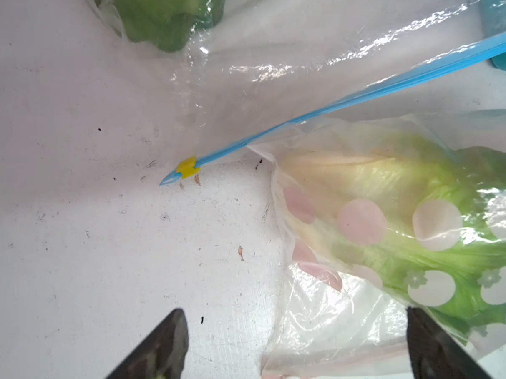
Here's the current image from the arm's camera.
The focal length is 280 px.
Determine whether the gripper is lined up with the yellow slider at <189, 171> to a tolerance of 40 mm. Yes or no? no
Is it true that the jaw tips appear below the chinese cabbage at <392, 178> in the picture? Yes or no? Yes.
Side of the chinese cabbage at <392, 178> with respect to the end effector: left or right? My answer: right.
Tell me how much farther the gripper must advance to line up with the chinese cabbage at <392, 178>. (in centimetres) 6.8 cm forward.
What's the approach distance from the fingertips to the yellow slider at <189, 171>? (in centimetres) 12.6 cm or so.
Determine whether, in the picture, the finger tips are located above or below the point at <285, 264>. The finger tips appear below the point at <285, 264> in the picture.
